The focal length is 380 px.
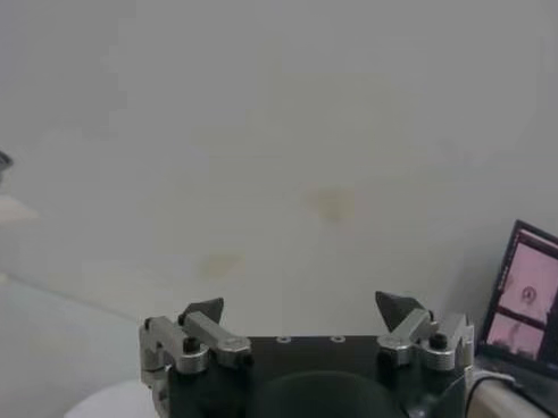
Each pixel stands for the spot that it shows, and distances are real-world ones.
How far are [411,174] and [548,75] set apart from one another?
351mm

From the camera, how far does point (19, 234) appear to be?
619 millimetres

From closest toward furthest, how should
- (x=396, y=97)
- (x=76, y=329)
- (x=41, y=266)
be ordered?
(x=76, y=329) → (x=41, y=266) → (x=396, y=97)

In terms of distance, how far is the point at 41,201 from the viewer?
2.040 ft

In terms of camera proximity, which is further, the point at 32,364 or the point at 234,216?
the point at 234,216

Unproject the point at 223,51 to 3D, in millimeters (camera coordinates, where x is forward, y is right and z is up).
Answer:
(649, -96, 271)

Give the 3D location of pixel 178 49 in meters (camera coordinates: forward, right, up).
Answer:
(0.641, -0.170, 0.271)

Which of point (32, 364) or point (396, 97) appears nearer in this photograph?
point (32, 364)

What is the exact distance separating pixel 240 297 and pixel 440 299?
15.58 inches

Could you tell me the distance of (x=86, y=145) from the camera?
63.3cm

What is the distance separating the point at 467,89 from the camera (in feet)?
2.35

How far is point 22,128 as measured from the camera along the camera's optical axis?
621mm

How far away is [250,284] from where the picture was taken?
67.7cm

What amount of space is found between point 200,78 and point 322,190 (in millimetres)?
288

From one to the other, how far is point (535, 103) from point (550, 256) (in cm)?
30.5

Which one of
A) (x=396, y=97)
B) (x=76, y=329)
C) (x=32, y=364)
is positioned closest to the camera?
(x=32, y=364)

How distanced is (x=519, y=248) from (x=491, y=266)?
102mm

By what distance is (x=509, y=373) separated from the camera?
648mm

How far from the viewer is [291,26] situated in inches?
26.04

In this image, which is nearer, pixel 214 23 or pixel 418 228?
pixel 214 23

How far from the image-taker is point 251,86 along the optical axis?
0.66 meters

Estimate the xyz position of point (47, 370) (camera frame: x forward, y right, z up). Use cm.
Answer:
(43.2, -27.0, -18.8)

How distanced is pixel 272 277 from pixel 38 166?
1.440 feet
